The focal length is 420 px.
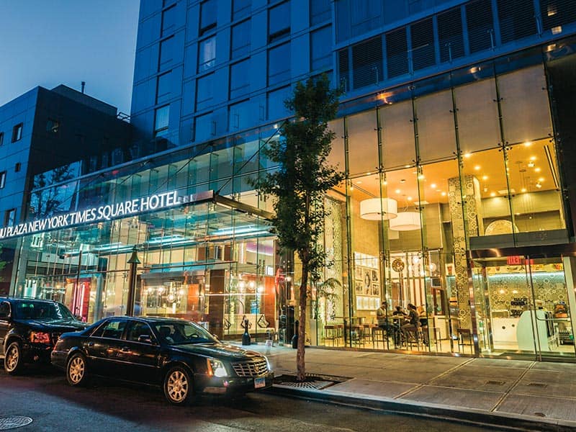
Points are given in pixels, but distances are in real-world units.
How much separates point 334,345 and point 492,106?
10745mm

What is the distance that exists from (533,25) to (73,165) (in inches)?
1102

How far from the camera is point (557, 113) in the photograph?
13.9m

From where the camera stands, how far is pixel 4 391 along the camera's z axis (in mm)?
8357

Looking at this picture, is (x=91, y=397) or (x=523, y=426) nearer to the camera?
(x=523, y=426)

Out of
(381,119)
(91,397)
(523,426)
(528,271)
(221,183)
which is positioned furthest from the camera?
(221,183)

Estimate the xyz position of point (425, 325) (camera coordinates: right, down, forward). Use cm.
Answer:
(500, 396, 1546)

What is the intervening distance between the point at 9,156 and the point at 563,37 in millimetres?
35731

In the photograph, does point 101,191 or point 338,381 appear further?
point 101,191

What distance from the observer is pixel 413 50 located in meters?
17.9

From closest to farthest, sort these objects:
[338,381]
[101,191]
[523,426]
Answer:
[523,426], [338,381], [101,191]

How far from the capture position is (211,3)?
95.6 ft

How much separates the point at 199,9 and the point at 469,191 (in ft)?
76.4

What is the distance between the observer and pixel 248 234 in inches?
776

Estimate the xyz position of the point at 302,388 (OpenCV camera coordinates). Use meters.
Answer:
(0.31, 3.70, 9.06)

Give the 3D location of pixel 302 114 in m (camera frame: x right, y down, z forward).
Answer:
(0.37, -2.74, 11.37)

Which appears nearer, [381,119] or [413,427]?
[413,427]

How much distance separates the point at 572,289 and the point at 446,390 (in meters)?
6.89

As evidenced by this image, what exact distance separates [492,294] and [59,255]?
2464cm

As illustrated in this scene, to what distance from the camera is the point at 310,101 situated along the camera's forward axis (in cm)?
1113

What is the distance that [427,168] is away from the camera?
16.1m

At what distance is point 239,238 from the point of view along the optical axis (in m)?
19.7

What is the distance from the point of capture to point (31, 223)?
23054 mm
